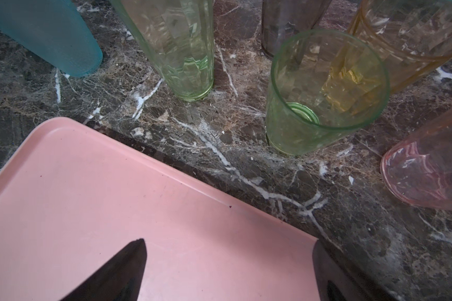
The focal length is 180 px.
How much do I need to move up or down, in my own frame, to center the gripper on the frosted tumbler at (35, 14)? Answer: Up by 12.1 cm.
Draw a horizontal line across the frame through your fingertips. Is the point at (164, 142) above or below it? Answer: Above.
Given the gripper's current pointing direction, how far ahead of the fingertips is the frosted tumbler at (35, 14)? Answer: 15.3 cm.
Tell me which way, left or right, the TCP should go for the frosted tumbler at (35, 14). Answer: Left.
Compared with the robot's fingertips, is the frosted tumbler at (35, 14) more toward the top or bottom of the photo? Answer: Top.
